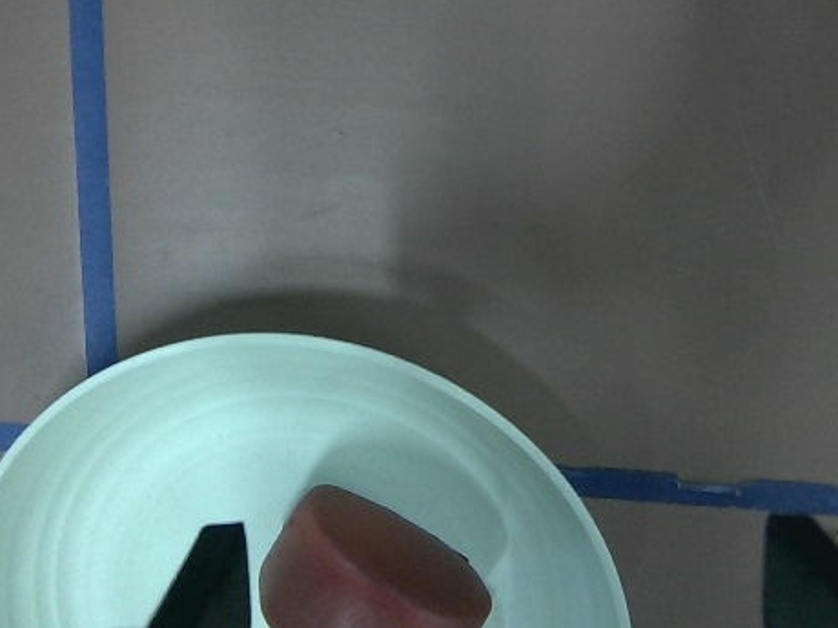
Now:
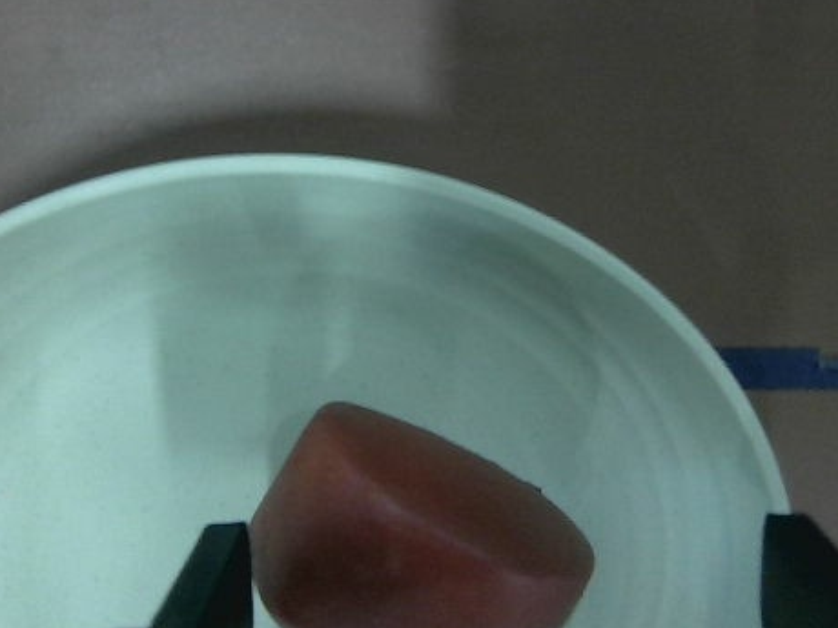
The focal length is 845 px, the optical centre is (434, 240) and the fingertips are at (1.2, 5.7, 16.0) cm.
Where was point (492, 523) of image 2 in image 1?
[413, 577]
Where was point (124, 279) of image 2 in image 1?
[196, 396]
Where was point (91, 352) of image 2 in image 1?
[176, 439]
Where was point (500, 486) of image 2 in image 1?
[426, 551]
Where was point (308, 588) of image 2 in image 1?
[291, 610]
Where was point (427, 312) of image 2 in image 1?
[389, 429]
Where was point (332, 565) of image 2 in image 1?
[306, 595]
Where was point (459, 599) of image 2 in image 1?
out of view
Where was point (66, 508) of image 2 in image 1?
[156, 539]
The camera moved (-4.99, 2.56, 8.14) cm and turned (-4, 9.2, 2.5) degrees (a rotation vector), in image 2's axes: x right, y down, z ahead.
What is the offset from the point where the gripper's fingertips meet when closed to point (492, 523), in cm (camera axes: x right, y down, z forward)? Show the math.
In image 1: (413, 577)
Lens distortion: small
With the camera's turn undone = (413, 577) rotated by (4, -9.2, -2.5) degrees = (291, 518)
Disparity in x = 291 − 492 = -201 px
Pixels from centre = 291 − 434 = -143 px
Depth = (focal length × move right − pixels from centre × move ahead) ÷ disparity = (845 × (-4.99) − (-143) × 8.14) ÷ (-201) = (-4216.55 − (-1164.02)) ÷ (-201) = -3052.53 ÷ (-201) = 15.2 cm
Right of the camera = (x − centre x) × depth ÷ focal length = (492 − 434) × 15.2 ÷ 845 = 1.0 cm
Down from the camera = (y − centre y) × depth ÷ focal length = (523 − 240) × 15.2 ÷ 845 = 5.1 cm
Offset = (right, down, depth) − fingertips = (1.0, 5.1, 15.2) − (1.2, 5.7, 16.0) = (-0.2, -0.6, -0.8) cm
If I closed now, would that point be between the fingertips? yes
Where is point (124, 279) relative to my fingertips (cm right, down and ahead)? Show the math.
In image 1: (196, 396)
Lens distortion: small
With the camera's turn undone = (196, 396) rotated by (4, -9.2, -2.5) degrees = (51, 357)
Disparity in y = 357 − 279 = 78 px
Pixels from centre = 357 − 240 = 117 px
Depth = (focal length × move down − pixels from centre × move ahead) ÷ disparity = (845 × 2.56 − 117 × 8.14) ÷ 78 = (2163.2 − 952.38) ÷ 78 = 1210.82 ÷ 78 = 15.5 cm
Right of the camera = (x − centre x) × depth ÷ focal length = (124 − 434) × 15.5 ÷ 845 = -5.7 cm
Down from the camera = (y − centre y) × depth ÷ focal length = (279 − 240) × 15.5 ÷ 845 = 0.7 cm
Offset = (right, down, depth) − fingertips = (-5.7, 0.7, 15.5) − (1.2, 5.7, 16.0) = (-6.9, -5.0, -0.5) cm
If I closed now, would that point be between the fingertips? no
